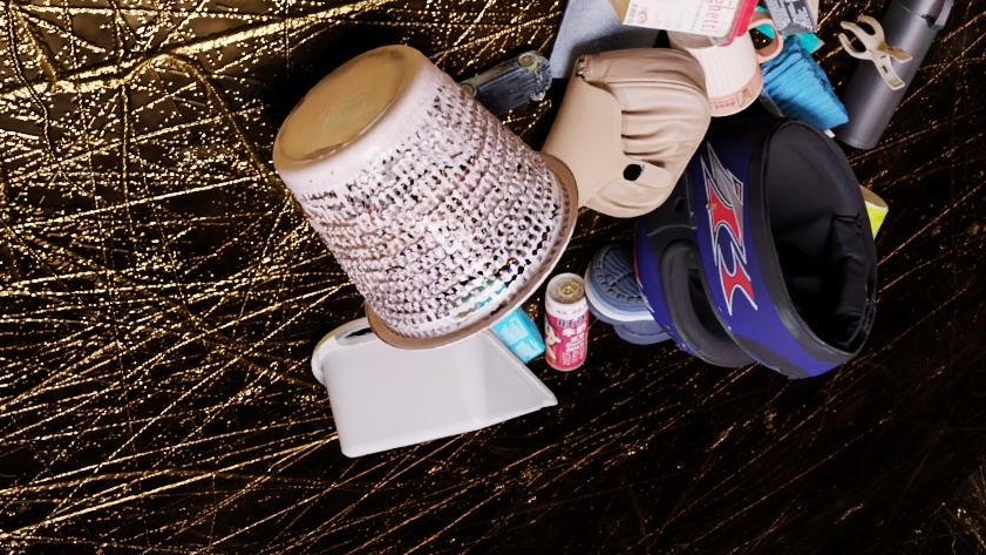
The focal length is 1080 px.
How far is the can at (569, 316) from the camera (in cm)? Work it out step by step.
Endpoints: (567, 272), (565, 371)
True size ≈ 12.2 cm
Apparent size = √((567 - 565)² + (371 - 272)²) = 99 px
Depth = focal length · true size / apparent size = 1080 · 12.2 / 99 = 133.1 cm
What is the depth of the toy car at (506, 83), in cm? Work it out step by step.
Endpoints: (472, 95), (549, 61)
True size ≈ 8.0 cm
Apparent size = √((549 - 472)² + (95 - 61)²) = 84 px
Depth = focal length · true size / apparent size = 1080 · 8.0 / 84 = 102.9 cm
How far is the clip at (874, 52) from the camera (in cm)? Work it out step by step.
Endpoints: (840, 25), (905, 82)
True size ≈ 10.1 cm
Apparent size = √((905 - 840)² + (82 - 25)²) = 86 px
Depth = focal length · true size / apparent size = 1080 · 10.1 / 86 = 126.8 cm
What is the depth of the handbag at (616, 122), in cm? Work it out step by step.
Endpoints: (626, 49), (626, 218)
True size ≈ 17.1 cm
Apparent size = 218 - 49 = 169 px
Depth = focal length · true size / apparent size = 1080 · 17.1 / 169 = 109.3 cm
